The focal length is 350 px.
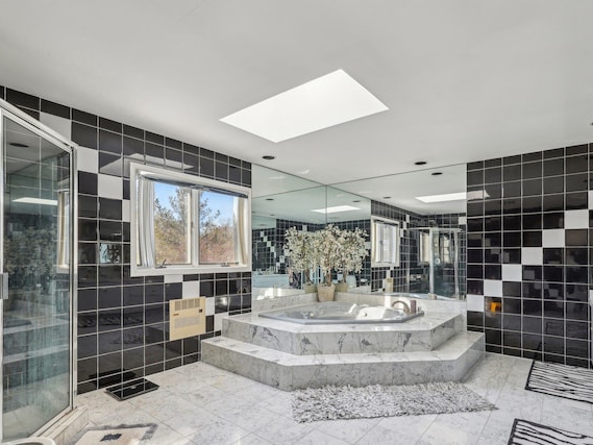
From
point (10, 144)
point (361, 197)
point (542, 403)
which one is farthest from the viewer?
point (361, 197)

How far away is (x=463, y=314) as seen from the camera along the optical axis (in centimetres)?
418

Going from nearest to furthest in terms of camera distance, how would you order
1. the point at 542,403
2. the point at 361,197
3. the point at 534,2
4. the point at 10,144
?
the point at 534,2, the point at 10,144, the point at 542,403, the point at 361,197

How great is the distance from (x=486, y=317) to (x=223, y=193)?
11.3 feet

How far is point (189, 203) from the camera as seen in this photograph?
3.79 m

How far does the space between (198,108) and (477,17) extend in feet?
6.70

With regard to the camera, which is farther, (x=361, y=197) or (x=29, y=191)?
(x=361, y=197)

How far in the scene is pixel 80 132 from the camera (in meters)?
2.95

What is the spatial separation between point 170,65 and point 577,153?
396cm

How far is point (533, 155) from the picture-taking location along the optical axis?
3776 millimetres

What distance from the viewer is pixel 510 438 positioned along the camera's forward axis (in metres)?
2.18

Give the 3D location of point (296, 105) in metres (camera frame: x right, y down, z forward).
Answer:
(0.00, -1.06, 3.16)

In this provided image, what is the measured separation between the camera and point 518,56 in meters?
1.96

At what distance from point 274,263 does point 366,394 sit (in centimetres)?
230

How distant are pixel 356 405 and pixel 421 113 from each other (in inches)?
92.4

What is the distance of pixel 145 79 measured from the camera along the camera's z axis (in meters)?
2.38

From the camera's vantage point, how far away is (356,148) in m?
3.72

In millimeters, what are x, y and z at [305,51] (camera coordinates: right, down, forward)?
(56, -987, 2006)

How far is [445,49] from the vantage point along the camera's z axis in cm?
193

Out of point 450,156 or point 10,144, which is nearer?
point 10,144

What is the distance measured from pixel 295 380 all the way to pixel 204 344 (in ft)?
4.00

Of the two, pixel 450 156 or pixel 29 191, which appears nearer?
pixel 29 191

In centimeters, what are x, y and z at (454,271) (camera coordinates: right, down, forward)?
(200, 62, 429)
